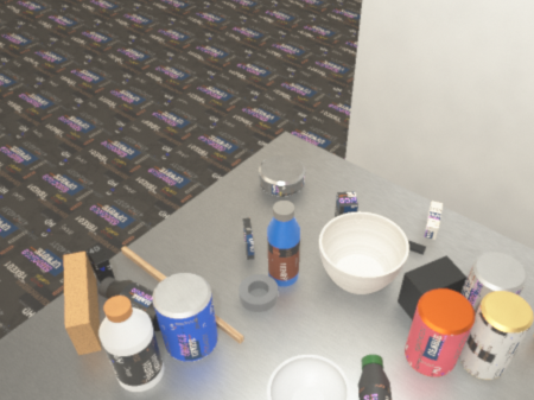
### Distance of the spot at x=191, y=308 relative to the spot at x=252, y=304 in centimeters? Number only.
13.7

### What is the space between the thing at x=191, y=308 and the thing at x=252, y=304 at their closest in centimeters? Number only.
5.5

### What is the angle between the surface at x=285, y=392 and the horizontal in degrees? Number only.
29

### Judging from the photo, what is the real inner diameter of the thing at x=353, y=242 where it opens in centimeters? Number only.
12.8

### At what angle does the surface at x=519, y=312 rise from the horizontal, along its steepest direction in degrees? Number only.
0

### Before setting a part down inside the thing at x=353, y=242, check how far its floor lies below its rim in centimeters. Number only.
7.0

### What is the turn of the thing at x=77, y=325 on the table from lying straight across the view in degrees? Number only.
76

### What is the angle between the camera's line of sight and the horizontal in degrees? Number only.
42

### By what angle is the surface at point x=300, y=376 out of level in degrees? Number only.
31

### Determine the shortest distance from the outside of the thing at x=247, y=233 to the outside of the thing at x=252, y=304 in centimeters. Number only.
4.8

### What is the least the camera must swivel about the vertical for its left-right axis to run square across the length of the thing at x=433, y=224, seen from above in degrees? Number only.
20

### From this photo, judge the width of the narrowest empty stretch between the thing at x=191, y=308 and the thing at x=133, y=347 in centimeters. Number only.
1.1

